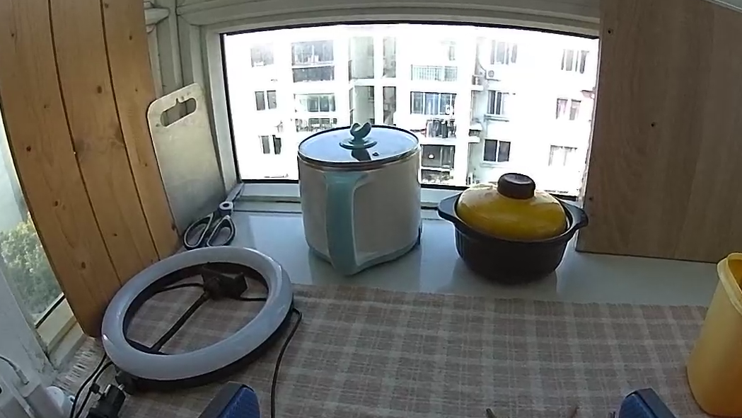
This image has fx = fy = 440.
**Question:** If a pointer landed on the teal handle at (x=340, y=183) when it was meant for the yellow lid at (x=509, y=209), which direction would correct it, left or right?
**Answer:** Right.

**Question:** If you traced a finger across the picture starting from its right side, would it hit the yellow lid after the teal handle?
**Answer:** No.

